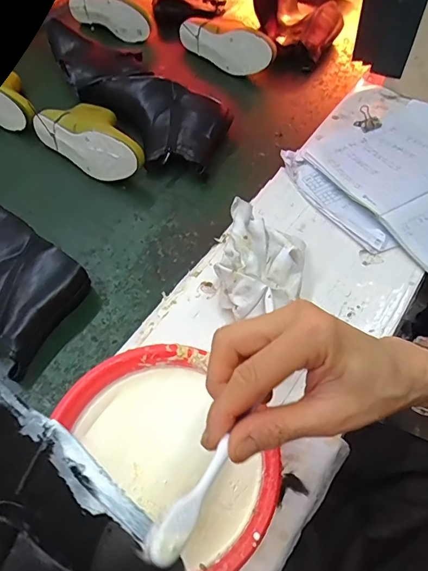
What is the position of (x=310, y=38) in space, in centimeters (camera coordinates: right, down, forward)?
(18.7, -47.8, 82.9)

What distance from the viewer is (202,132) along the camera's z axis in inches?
27.13

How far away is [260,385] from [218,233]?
1.279ft

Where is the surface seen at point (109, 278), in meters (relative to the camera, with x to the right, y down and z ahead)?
(-0.141, -0.009, 0.575)

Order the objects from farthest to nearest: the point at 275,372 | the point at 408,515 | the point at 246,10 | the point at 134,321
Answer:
the point at 246,10 > the point at 134,321 > the point at 408,515 > the point at 275,372

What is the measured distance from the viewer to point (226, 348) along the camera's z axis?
253 millimetres

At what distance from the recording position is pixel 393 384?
24.6cm

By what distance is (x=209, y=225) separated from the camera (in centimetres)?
61.4

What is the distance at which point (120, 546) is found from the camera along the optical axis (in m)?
0.198

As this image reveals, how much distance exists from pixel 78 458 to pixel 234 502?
0.531 ft

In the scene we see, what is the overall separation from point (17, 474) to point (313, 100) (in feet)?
2.454

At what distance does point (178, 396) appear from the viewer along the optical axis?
1.292 ft

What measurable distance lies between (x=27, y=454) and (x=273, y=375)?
142 millimetres

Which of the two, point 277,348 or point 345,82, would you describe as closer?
point 277,348

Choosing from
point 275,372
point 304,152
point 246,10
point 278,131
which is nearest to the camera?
point 275,372

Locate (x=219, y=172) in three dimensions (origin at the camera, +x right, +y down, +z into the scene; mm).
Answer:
(9, -181, 681)

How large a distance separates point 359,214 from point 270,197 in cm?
12.1

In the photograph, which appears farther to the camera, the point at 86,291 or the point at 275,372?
the point at 86,291

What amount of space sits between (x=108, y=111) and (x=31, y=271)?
1.174ft

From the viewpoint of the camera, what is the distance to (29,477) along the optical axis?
22.2cm

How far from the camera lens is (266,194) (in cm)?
60.3

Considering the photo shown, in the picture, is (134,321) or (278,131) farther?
(278,131)

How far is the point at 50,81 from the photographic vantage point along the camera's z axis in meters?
0.863
